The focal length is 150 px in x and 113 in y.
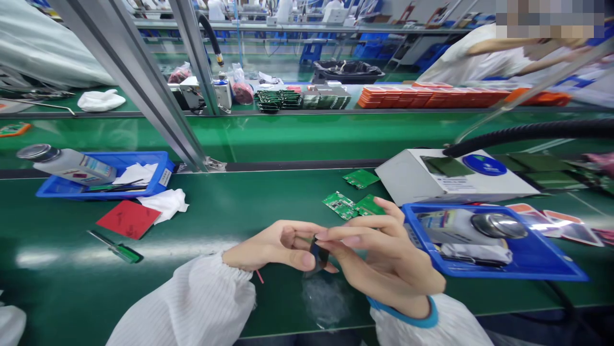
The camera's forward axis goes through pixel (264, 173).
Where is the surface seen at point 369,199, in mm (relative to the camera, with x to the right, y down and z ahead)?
(238, 79, 347)

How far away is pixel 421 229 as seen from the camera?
257 millimetres

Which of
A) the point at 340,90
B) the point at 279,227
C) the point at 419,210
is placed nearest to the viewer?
the point at 279,227

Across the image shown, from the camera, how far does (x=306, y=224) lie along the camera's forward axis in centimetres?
20.8

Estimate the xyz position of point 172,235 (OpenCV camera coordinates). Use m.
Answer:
(-0.174, 0.157, 0.292)

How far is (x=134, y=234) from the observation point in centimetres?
29.0

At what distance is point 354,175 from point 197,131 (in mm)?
671

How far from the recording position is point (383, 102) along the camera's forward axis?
2.032ft

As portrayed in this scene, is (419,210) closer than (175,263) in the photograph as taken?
No

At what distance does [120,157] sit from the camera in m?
0.368

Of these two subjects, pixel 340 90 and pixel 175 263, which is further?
pixel 340 90

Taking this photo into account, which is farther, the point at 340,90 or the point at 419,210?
the point at 340,90

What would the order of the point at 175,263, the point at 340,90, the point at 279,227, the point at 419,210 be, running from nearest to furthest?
the point at 279,227
the point at 175,263
the point at 419,210
the point at 340,90

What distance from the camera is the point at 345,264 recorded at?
0.469 ft

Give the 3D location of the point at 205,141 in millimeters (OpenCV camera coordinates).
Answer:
(-287, -206, 746)

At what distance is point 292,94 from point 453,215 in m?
0.656

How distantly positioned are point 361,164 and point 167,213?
49.5cm

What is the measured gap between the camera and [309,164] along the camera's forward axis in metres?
0.420

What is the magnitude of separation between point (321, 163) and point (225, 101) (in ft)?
1.534

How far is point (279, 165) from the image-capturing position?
402 mm

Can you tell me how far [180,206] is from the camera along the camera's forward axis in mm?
313

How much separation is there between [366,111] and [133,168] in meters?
0.861

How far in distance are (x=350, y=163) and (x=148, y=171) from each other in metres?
0.520
